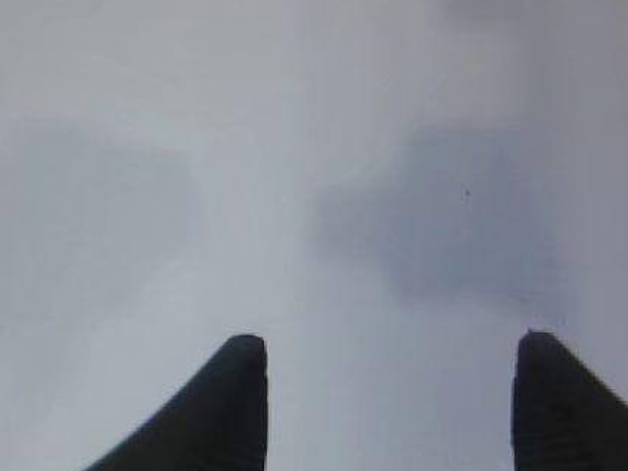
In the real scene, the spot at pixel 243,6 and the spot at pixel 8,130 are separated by 9.3cm, point to point.
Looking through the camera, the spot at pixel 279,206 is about 26.6cm away.
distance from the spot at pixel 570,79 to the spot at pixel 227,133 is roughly 13.3cm
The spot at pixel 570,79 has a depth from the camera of 27.6cm.
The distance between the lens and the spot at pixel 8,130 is 26.3cm.
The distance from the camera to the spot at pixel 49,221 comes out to 26.1cm.
